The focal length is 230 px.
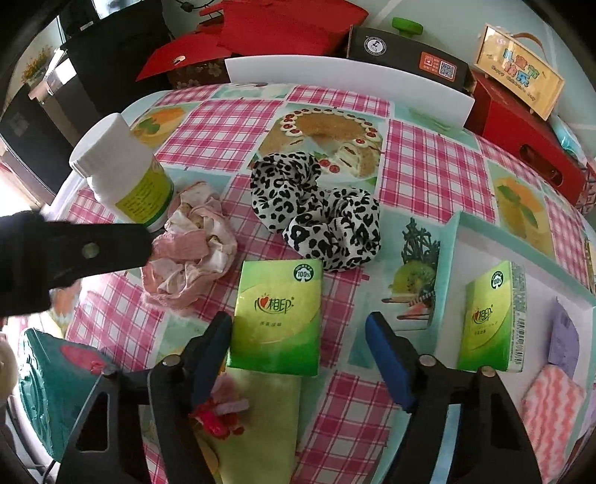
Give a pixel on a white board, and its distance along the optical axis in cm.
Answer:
(346, 86), 25.5 cm

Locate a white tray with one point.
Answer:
(453, 261)

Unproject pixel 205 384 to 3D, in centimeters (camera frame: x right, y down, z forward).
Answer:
(-3.5, 4.9, 7.2)

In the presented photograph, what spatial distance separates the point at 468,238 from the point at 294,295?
0.134m

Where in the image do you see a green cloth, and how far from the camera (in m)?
[261,424], 0.102 m

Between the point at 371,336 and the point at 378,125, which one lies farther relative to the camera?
the point at 378,125

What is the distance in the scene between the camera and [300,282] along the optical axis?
0.117 meters

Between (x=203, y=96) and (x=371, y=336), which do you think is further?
(x=203, y=96)

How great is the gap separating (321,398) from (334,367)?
0.068 feet

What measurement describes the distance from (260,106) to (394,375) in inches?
10.82

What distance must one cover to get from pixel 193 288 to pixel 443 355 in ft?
0.532

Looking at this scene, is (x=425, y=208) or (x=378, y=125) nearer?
(x=425, y=208)

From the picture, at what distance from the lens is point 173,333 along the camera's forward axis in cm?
13.4

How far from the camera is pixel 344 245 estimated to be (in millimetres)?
131

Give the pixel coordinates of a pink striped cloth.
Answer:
(551,406)

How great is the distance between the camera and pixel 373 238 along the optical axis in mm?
129

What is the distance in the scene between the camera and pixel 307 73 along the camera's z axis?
25.7cm

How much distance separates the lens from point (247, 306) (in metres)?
0.114

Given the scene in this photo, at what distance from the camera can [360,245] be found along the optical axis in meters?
0.129

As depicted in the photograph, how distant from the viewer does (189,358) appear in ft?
0.237

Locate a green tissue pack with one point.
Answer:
(278, 317)

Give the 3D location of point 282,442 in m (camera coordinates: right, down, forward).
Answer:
(-0.008, 0.105, 0.097)

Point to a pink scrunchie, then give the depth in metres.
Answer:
[190,253], 0.134 metres
